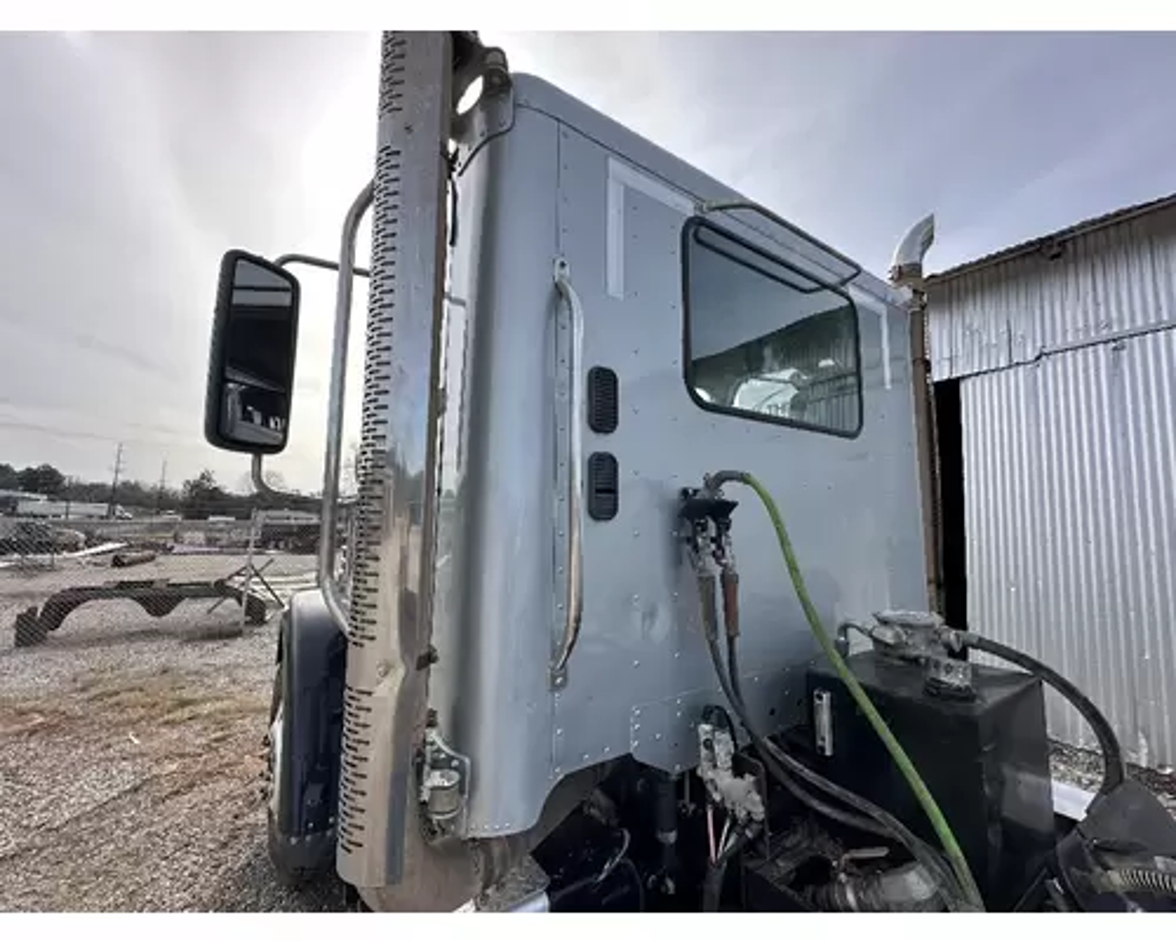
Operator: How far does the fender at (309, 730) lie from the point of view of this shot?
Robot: 198.5cm, roughly.
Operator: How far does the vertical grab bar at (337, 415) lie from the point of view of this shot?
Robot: 168.9cm, roughly.
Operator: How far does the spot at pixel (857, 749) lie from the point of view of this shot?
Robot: 193.2cm, roughly.
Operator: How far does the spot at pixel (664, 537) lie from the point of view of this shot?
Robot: 184.4cm, roughly.
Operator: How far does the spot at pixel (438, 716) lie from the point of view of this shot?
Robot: 155.6cm, roughly.
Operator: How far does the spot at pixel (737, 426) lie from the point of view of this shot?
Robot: 208.0cm, roughly.
